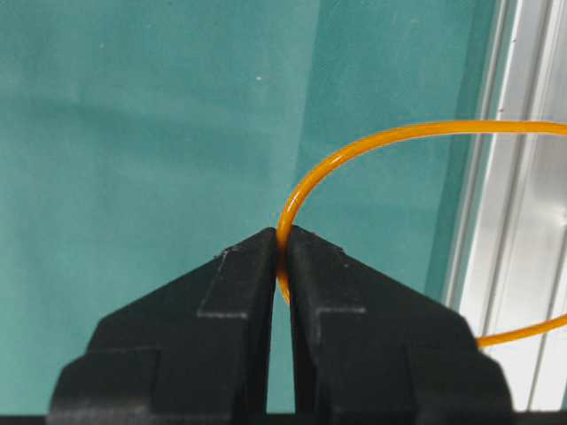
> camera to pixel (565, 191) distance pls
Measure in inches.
10.5 inches
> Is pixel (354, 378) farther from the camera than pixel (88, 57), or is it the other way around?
Pixel (88, 57)
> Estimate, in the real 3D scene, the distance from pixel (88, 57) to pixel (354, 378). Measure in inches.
10.0 inches
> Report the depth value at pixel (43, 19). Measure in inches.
10.9 inches
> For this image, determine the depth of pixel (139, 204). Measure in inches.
11.6 inches
